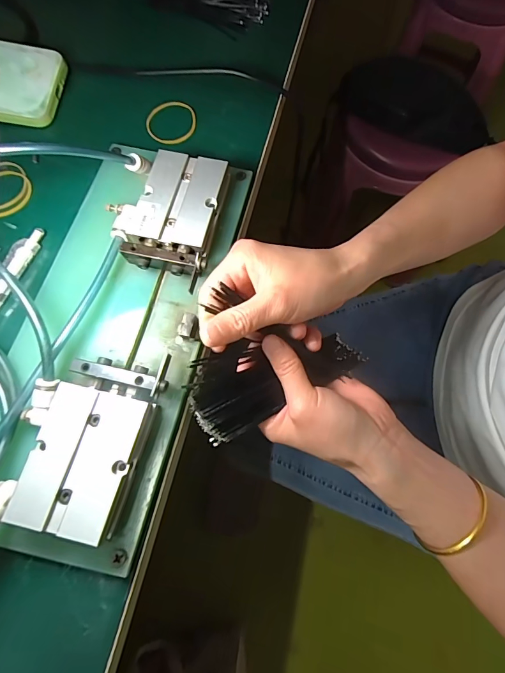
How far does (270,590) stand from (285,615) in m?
0.056

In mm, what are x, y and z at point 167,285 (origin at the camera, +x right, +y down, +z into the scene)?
(-59, -39, 269)

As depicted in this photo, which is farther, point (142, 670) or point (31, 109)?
point (142, 670)

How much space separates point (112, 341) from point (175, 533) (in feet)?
2.526

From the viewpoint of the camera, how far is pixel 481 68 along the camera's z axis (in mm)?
849

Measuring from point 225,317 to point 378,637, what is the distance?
1.043 meters

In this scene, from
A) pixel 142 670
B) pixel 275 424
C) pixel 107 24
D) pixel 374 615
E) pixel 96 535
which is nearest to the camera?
pixel 96 535

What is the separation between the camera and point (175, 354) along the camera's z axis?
26.0 centimetres

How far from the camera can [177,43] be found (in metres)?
0.339

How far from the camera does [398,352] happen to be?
0.460 metres

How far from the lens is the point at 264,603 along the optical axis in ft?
2.944

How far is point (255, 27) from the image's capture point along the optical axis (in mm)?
338

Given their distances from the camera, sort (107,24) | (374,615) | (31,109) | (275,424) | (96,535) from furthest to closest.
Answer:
1. (374,615)
2. (107,24)
3. (31,109)
4. (275,424)
5. (96,535)

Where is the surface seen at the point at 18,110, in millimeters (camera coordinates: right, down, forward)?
(-194, -193, 312)

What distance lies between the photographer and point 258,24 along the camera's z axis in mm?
339

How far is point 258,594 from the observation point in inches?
35.58

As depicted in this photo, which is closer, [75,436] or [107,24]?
[75,436]

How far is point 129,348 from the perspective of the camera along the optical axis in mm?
265

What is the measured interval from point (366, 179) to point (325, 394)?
600mm

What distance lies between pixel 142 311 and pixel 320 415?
0.142 m

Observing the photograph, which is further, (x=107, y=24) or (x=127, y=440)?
(x=107, y=24)

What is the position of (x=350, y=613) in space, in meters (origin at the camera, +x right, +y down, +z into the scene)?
(0.242, 0.641, 0.944)
